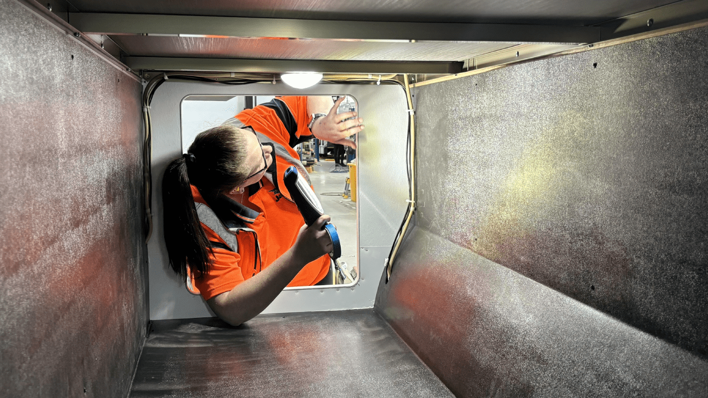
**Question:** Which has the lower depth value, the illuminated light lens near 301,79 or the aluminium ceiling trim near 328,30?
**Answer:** the aluminium ceiling trim

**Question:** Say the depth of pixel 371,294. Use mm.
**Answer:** 1735 mm

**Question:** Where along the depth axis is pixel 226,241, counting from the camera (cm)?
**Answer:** 162.7 cm

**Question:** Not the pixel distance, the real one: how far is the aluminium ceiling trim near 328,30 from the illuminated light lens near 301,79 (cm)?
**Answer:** 44.5 cm

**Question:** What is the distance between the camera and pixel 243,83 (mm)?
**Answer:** 1586 mm

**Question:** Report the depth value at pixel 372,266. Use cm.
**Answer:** 172.8 cm

